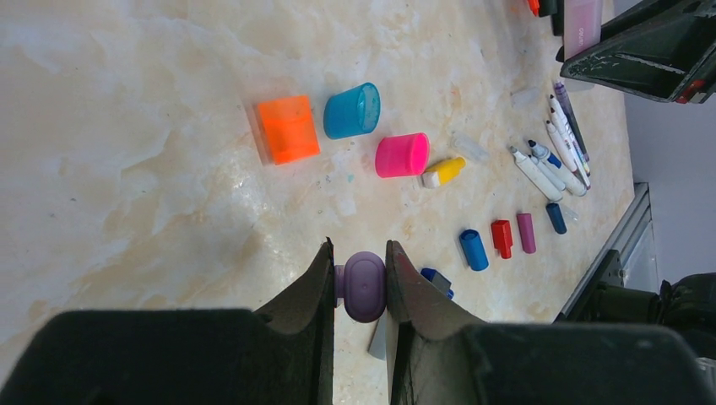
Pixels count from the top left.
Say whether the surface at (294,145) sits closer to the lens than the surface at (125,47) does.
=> No.
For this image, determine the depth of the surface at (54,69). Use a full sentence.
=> The surface at (54,69) lies at roughly 13.1 centimetres from the camera.
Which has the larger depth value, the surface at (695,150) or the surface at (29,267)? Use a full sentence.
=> Of the surface at (695,150) and the surface at (29,267), the more remote from the camera is the surface at (695,150).
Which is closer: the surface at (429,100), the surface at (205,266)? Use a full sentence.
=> Of the surface at (429,100) and the surface at (205,266), the lower depth value goes to the surface at (205,266).
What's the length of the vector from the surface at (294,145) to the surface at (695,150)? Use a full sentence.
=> A straight line from the surface at (294,145) to the surface at (695,150) would be 69.8 centimetres long.
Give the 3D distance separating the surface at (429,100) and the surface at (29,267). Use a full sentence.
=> A straight line from the surface at (429,100) to the surface at (29,267) would be 23.6 centimetres long.
